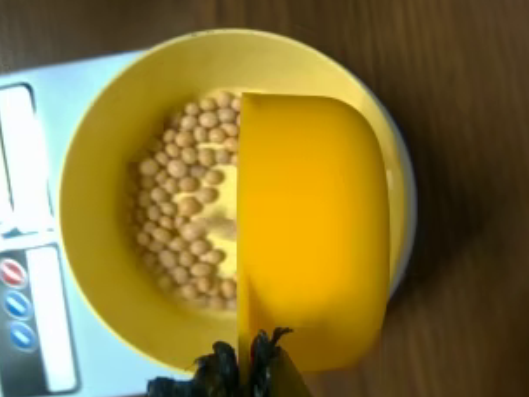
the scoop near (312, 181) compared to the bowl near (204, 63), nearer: The scoop.
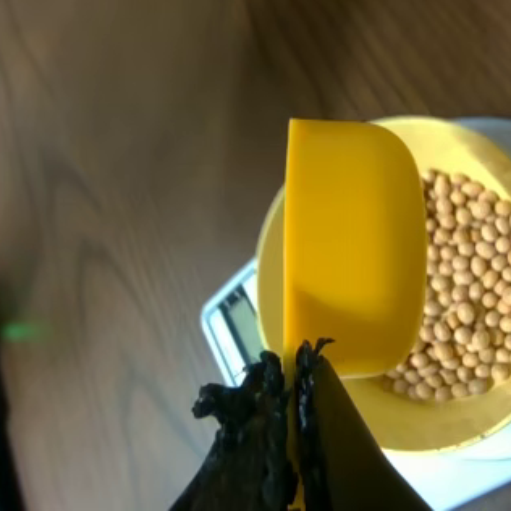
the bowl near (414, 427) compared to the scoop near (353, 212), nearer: The scoop.
